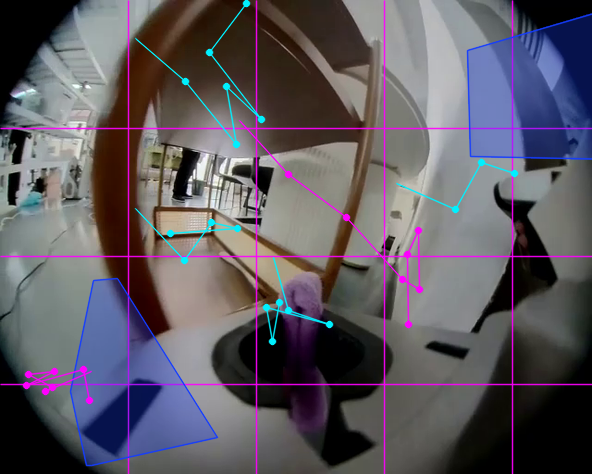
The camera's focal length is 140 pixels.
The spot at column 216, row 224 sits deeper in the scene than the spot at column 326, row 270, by 351 millimeters.
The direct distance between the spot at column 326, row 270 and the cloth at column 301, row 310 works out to 146 millimeters.
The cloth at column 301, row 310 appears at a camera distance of 87 millimeters.
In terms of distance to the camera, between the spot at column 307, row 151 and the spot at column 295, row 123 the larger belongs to the spot at column 307, row 151.
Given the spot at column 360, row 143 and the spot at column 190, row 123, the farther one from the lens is the spot at column 190, row 123.
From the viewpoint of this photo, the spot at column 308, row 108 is 155 millimeters away.
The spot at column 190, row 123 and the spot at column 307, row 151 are 285 millimeters apart.
